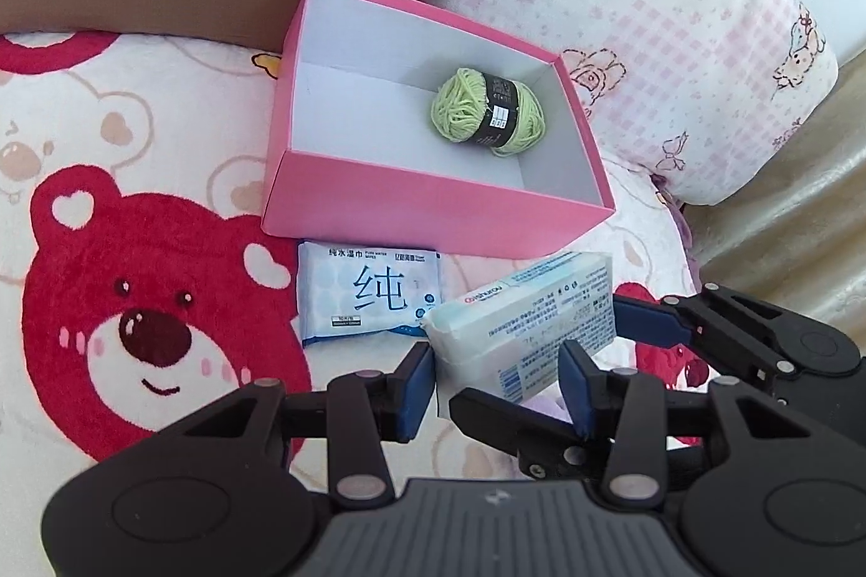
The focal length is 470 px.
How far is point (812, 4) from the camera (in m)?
0.636
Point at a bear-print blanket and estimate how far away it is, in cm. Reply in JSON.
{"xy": [142, 294], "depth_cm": 26.1}
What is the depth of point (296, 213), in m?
0.318
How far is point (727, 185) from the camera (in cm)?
76.1
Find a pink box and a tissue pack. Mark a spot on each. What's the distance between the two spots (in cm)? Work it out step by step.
Pink box: at (360, 167), depth: about 28.3 cm
Tissue pack: at (350, 290), depth: about 34.9 cm
Offset in the image plane: about 8.9 cm
Depth offset = 34.9 - 28.3 = 6.6 cm
Total distance = sqrt(offset in the image plane^2 + depth offset^2) = sqrt(8.9^2 + 6.6^2) = 11.1 cm
